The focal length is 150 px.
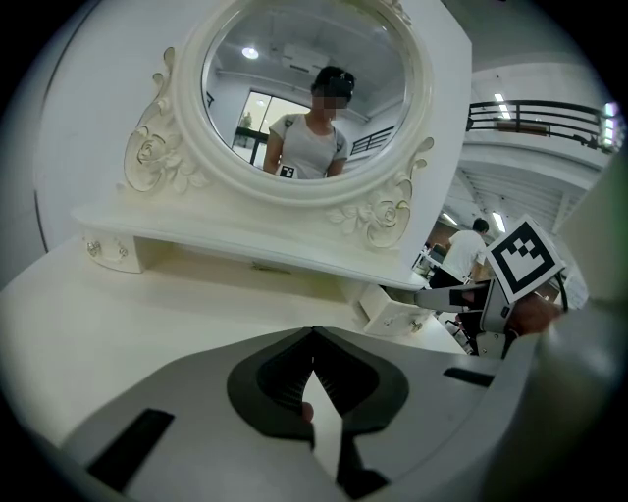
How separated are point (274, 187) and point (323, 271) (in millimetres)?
164

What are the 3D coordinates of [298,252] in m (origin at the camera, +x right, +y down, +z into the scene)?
(-0.020, -0.001, 0.213)

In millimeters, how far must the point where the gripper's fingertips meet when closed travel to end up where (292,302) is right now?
148

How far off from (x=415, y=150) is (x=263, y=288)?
43.0 centimetres

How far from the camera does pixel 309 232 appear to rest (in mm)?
304

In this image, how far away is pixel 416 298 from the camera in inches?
7.39

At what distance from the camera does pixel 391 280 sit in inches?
9.29

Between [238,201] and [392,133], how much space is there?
1.183 ft

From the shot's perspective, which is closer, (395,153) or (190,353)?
(190,353)

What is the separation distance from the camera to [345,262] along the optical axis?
238 millimetres

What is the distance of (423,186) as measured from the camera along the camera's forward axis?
0.336 meters

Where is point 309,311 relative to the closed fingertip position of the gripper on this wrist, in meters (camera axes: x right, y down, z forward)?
(-0.013, 0.046, 0.132)

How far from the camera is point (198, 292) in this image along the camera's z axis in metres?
0.188

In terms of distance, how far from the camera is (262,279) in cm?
27.4

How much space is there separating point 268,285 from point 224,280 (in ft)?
0.258

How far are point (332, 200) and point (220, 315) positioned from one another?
26.4 cm

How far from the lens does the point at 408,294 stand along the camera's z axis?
0.854 ft

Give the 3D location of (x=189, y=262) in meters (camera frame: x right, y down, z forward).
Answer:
(-0.231, 0.018, 0.234)

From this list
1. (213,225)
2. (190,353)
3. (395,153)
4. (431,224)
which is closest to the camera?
(190,353)

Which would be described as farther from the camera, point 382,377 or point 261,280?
point 261,280

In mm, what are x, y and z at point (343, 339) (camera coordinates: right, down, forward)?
(20, 56, 86)

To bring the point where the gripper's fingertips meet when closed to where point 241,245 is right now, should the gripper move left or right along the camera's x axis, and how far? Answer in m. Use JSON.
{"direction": "left", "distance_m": 0.097}

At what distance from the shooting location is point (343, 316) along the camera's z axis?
0.255 metres

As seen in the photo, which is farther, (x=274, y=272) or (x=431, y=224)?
(x=431, y=224)

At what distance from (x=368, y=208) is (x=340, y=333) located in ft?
0.925

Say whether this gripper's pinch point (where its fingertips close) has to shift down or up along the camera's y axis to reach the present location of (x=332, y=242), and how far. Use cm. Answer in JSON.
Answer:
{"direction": "up", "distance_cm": 7.6}

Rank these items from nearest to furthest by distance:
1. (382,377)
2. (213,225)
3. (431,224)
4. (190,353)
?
1. (382,377)
2. (190,353)
3. (213,225)
4. (431,224)
